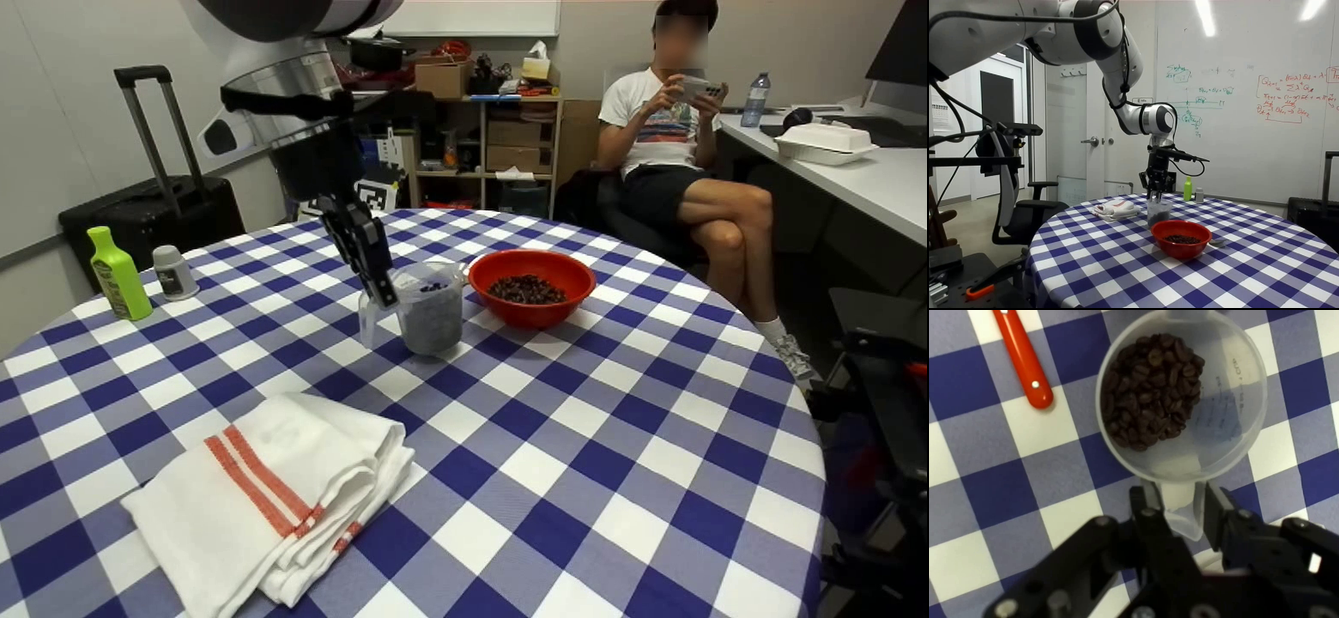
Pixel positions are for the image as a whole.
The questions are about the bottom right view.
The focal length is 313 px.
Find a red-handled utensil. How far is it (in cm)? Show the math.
Position in the image: (1024, 361)
Endpoints: (1012, 362), (1035, 352)
Size in the image = √((1035 − 1012)² + (362 − 352)²) = 25 px
Actual size ≈ 1.7 cm
Distance = focal length × actual size / size in the image = 313 × 1.7 / 25 = 21.3 cm
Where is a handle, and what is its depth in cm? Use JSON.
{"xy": [1180, 498], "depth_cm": 26.0}
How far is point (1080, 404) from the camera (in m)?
0.234
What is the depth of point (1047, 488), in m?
0.236
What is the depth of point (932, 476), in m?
0.220
